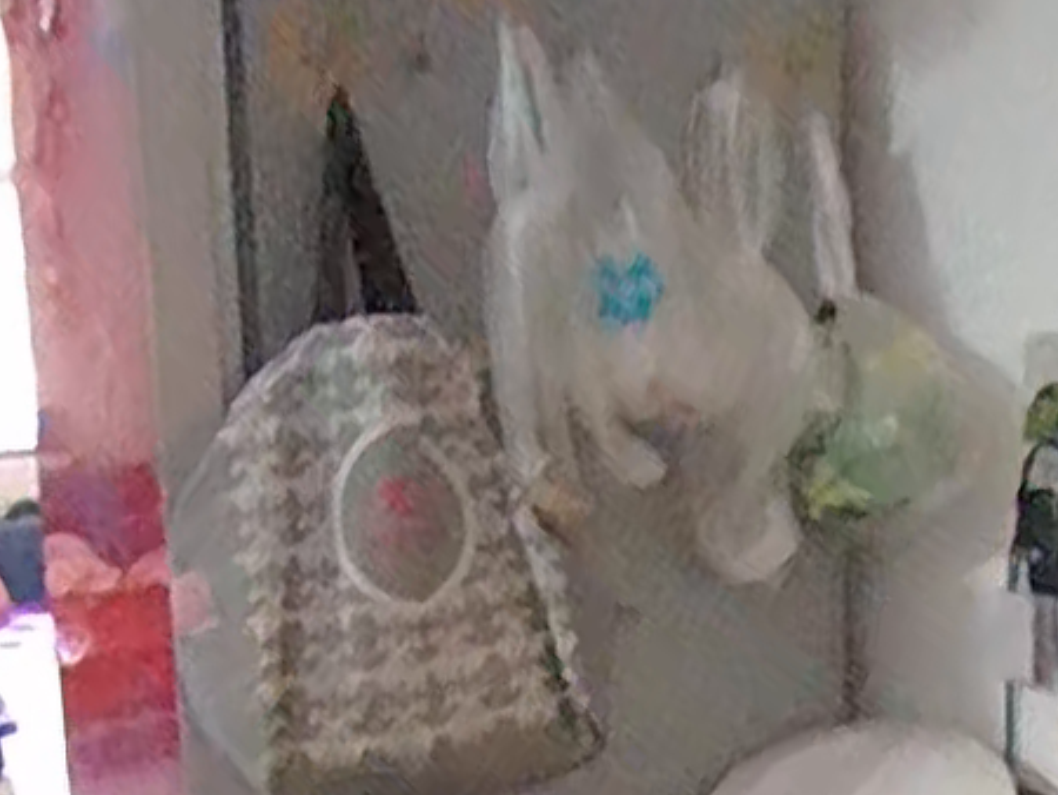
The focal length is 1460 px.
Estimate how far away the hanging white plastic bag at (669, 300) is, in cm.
107.9
